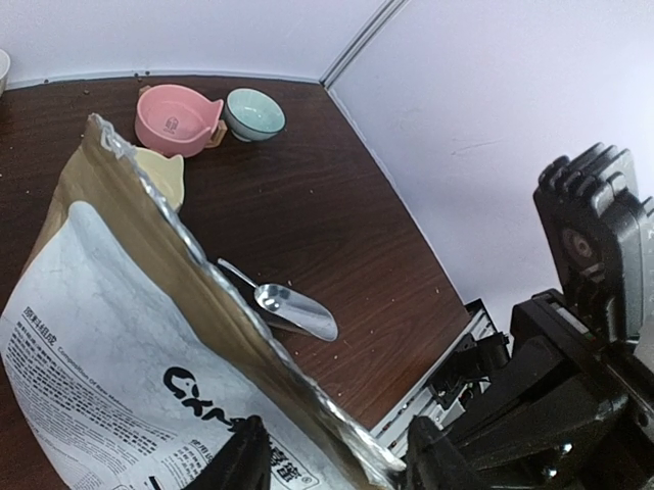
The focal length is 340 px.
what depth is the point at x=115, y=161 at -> 0.096m
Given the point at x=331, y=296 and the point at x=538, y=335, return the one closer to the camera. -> the point at x=538, y=335
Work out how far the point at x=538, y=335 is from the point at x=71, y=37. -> 0.675m
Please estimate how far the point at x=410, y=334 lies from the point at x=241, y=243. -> 0.334m
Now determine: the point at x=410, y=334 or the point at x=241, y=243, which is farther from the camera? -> the point at x=410, y=334
